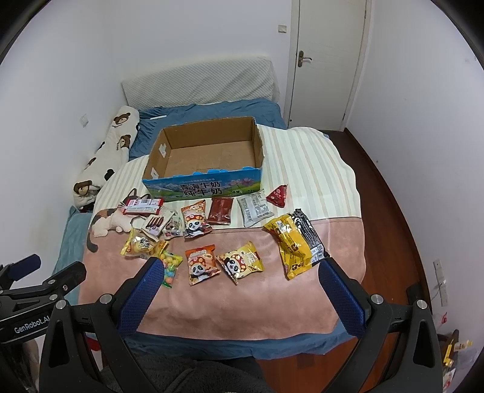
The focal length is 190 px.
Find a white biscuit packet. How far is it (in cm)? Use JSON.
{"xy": [254, 206], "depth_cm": 50.4}
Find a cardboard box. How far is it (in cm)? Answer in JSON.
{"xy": [207, 158], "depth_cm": 62.8}
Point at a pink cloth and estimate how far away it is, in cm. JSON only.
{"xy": [268, 306], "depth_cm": 39.2}
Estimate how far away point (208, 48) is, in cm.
123.1
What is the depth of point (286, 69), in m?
1.45
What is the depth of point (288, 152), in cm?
59.7
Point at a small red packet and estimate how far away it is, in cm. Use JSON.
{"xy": [276, 197], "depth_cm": 49.9}
